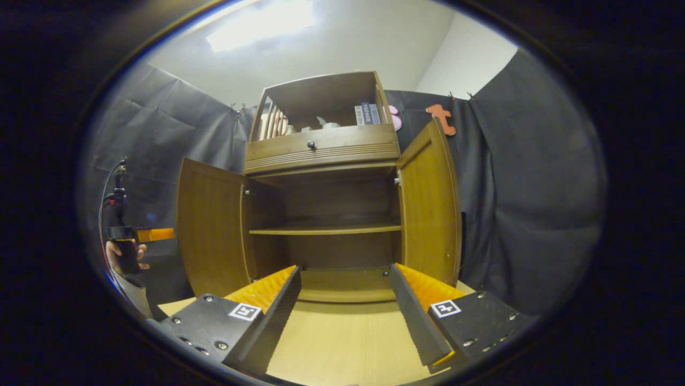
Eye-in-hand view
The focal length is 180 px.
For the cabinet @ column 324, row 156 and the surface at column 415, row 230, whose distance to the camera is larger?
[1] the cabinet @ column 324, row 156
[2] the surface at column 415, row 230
[1] the cabinet @ column 324, row 156
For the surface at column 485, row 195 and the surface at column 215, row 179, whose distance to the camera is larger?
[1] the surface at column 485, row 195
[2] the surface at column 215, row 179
[1] the surface at column 485, row 195
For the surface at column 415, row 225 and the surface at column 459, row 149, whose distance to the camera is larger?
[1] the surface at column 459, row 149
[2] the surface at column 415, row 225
[1] the surface at column 459, row 149
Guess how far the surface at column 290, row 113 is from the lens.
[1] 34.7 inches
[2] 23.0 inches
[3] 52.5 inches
[1] 34.7 inches
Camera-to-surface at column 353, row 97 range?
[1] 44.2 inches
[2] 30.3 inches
[2] 30.3 inches
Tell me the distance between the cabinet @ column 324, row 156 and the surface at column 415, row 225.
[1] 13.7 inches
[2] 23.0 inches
[1] 13.7 inches
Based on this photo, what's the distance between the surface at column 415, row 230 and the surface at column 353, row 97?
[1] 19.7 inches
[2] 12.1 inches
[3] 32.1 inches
[3] 32.1 inches
